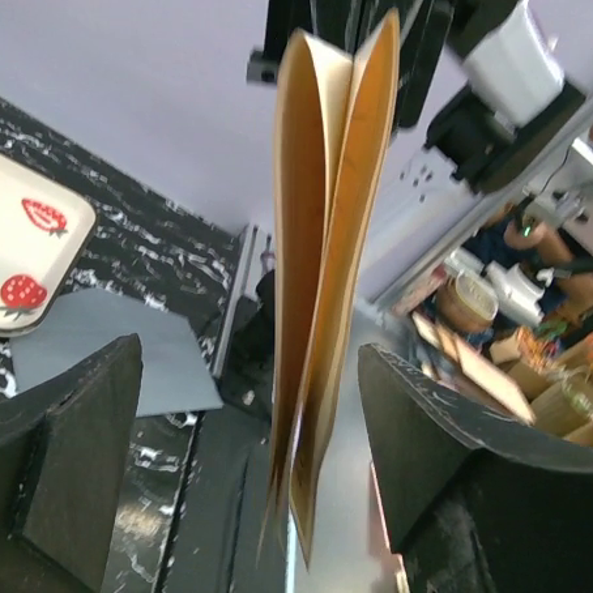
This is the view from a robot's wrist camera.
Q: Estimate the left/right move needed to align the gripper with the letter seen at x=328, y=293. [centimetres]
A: Right by 1.6 cm.
